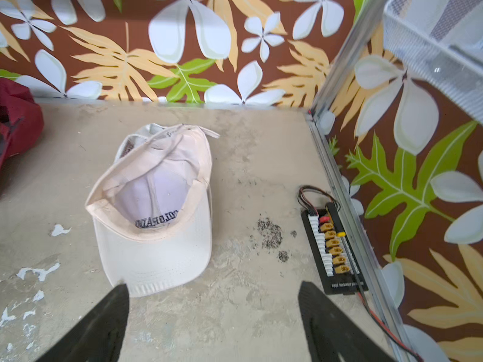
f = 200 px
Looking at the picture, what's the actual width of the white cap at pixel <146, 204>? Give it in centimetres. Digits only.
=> 18.7
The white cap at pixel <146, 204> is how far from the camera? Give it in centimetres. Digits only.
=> 38.7
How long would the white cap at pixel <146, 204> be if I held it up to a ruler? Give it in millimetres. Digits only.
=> 309
